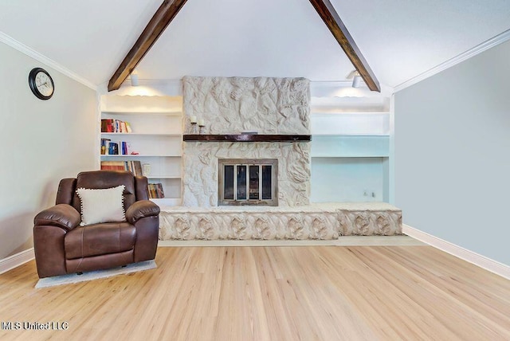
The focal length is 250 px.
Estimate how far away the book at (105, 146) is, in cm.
407.4
